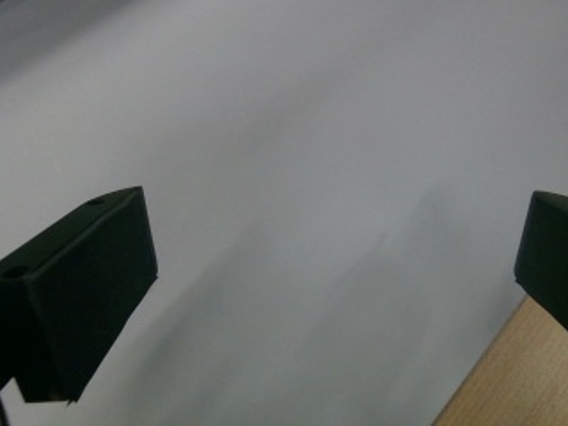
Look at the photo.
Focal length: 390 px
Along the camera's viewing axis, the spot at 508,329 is 0.119 meters out.
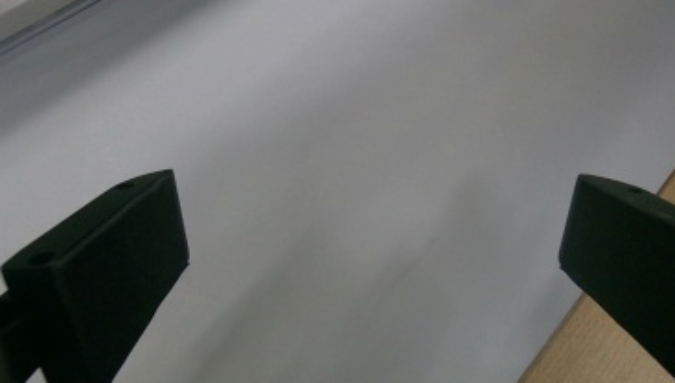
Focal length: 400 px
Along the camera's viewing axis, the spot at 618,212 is 0.073 meters out.
